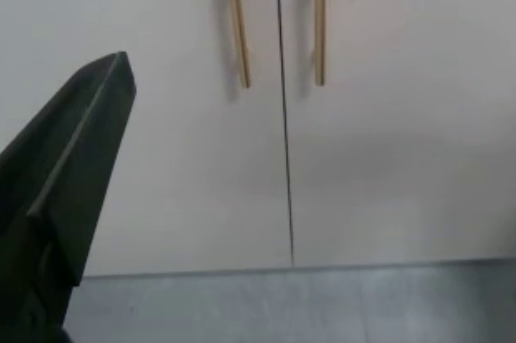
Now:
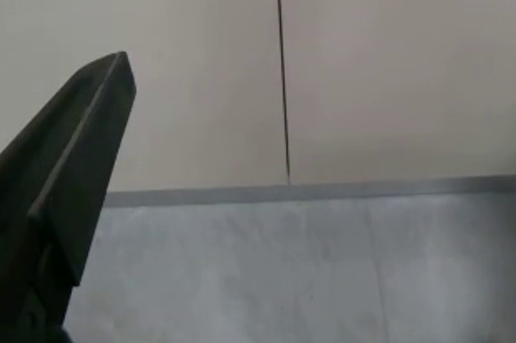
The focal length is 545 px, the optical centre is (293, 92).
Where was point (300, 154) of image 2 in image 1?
[302, 244]
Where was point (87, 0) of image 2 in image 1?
[137, 151]
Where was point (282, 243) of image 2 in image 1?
[286, 309]
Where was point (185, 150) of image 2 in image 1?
[208, 243]
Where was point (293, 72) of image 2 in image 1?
[297, 192]
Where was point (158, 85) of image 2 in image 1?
[189, 202]
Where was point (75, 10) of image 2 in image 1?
[127, 157]
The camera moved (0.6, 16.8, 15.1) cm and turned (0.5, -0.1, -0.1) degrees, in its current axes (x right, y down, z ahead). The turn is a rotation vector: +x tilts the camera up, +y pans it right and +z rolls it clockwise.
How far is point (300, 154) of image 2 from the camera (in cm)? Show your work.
Same point in image 1: (302, 244)
Lens distortion: small
Corrected for the turn = (302, 244) rotated by (-0.5, 0.1, 0.1) degrees = (303, 249)
Parallax in y = 249 - 154 = 95 px
Pixels from centre = 249 - 92 = 157 px
Depth = (focal length * move down - pixels from centre * move ahead) / parallax = (545 * 16.8 - 157 * 15.1) / 95 = (9156 - 2370.7) / 95 = 6785.3 / 95 = 71.4 cm
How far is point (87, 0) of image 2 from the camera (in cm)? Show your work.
Same point in image 1: (137, 151)
Lens distortion: small
Corrected for the turn = (137, 151) rotated by (-0.5, 0.1, 0.1) degrees = (138, 156)
Parallax in y = 156 - 0 = 156 px
Pixels from centre = 156 - 92 = 64 px
Depth = (focal length * move down - pixels from centre * move ahead) / parallax = (545 * 16.8 - 64 * 15.1) / 156 = (9156 - 966.4) / 156 = 8189.6 / 156 = 52.5 cm
